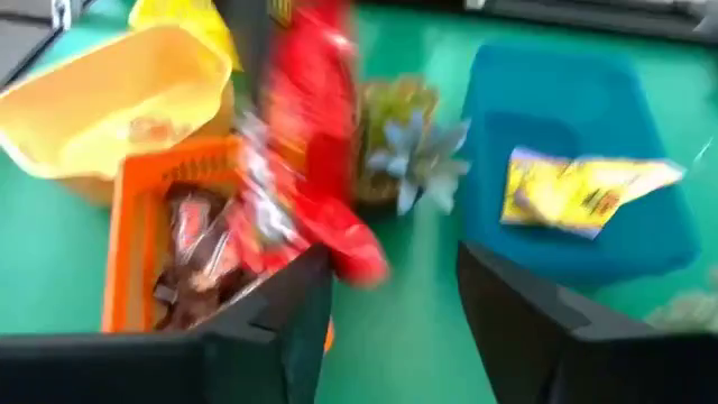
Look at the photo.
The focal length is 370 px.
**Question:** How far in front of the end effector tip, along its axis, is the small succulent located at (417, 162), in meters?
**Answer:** roughly 0.11 meters

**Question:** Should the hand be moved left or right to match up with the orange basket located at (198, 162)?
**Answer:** left

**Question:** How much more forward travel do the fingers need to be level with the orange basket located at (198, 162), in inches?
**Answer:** roughly 6 inches

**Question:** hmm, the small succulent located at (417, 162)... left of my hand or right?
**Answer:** right

